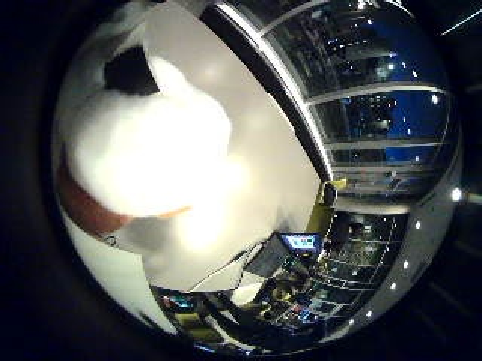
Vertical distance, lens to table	12.9 inches
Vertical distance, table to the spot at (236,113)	0.0 inches
